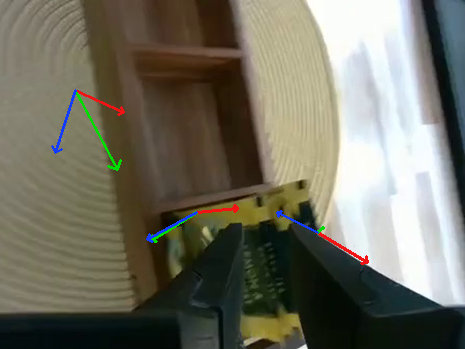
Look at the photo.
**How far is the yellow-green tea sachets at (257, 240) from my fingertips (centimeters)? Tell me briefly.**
The distance from the fingertips to the yellow-green tea sachets at (257, 240) is 4.2 cm.

